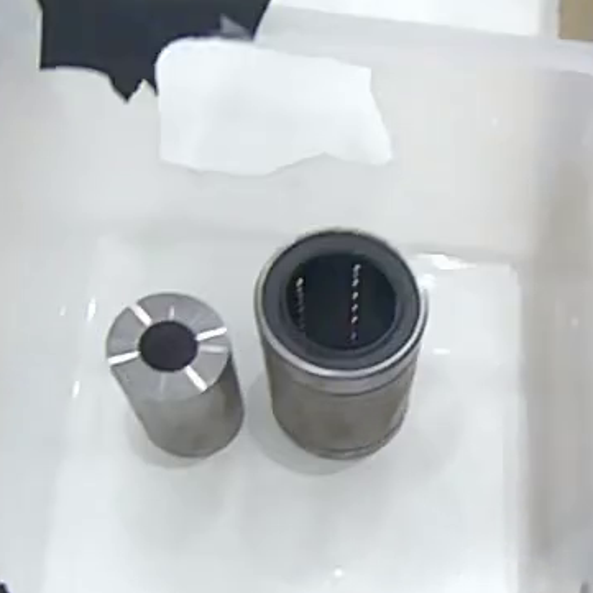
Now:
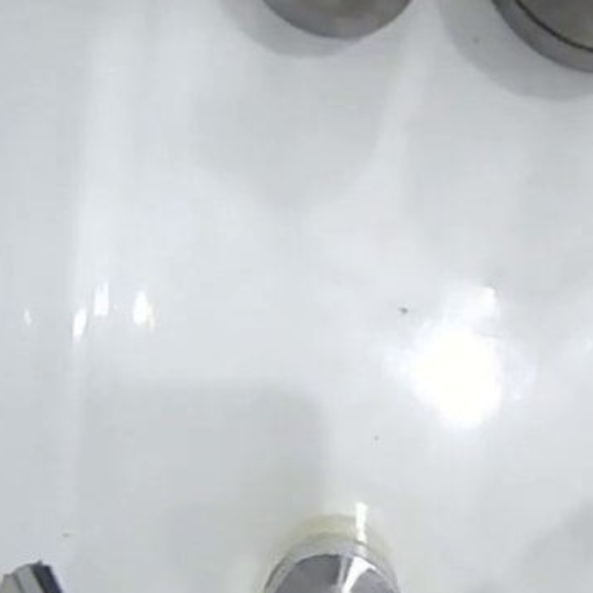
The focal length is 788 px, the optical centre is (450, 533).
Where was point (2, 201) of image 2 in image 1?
out of view
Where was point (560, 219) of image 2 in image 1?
[331, 539]
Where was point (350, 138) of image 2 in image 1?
[204, 508]
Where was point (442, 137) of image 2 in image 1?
[258, 502]
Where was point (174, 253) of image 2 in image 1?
[99, 580]
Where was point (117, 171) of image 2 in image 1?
[67, 537]
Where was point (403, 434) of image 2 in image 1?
out of view
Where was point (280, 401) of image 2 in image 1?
out of view
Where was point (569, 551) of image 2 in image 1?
out of view
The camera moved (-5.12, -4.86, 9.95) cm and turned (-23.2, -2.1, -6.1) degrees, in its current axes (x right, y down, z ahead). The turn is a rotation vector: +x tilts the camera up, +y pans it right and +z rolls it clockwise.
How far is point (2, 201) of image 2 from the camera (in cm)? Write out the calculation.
In image 1: out of view, so can't triangulate
Estimated depth ≈ 15.3 cm
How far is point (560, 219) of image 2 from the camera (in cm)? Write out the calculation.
In image 1: (331, 539)
Lens distortion: small
Without the rotation = (331, 539) rotated by (23.2, 2.1, 6.1) degrees = (370, 191)
Disparity in x = 370 - 560 = -190 px
Pixels from centre = 370 - 450 = -80 px
Depth = (focal length · move right - pixels from centre · move ahead) / disparity = (788 · (-5.12) - (-80) · 9.95) / (-190) = (-4034.56 - (-796)) / (-190) = -3238.56 / (-190) = 17.0 cm
